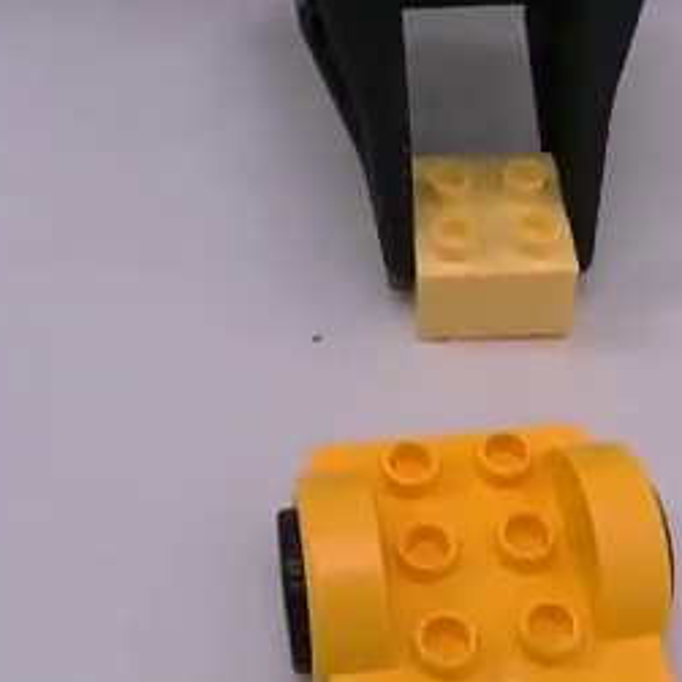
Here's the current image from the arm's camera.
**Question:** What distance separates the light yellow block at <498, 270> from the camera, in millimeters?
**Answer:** 213

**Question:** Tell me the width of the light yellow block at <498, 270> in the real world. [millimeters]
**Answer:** 31

